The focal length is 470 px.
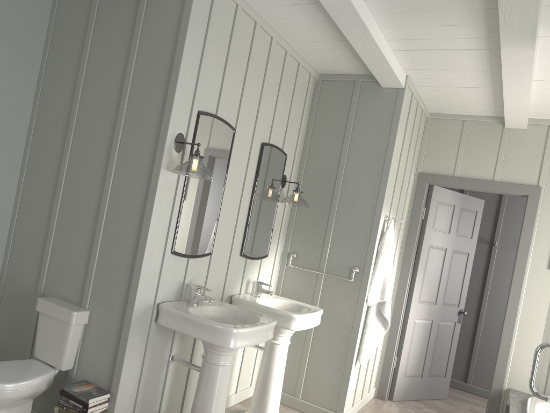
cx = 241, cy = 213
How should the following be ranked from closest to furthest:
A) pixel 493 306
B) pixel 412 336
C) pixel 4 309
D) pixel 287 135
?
pixel 4 309
pixel 287 135
pixel 412 336
pixel 493 306

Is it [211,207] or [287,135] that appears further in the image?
[287,135]

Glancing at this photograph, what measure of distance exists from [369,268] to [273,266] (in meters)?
0.77

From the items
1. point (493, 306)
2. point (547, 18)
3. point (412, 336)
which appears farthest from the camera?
point (493, 306)

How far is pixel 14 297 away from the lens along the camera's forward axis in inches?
120

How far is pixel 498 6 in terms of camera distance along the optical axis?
8.00 ft

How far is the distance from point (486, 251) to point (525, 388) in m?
1.79

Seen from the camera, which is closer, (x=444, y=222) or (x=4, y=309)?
(x=4, y=309)

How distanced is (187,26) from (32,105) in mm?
1271

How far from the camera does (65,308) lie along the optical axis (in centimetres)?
264

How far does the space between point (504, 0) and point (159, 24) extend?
5.71 feet

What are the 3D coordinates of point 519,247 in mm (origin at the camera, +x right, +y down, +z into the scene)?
(2386, 285, 4084)

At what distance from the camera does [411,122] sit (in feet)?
13.4

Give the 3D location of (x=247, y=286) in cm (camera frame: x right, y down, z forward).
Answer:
(5, 55, 362)

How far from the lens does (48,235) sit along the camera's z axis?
293 centimetres

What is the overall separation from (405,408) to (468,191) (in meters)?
2.62

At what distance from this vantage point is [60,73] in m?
3.03

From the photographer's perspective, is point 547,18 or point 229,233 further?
point 229,233

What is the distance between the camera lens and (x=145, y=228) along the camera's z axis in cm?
255

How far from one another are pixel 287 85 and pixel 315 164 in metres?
0.73

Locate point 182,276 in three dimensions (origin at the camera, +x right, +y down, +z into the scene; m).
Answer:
(-0.36, 0.38, 2.88)

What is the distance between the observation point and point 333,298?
382cm

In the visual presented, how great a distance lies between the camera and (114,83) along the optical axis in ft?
9.15
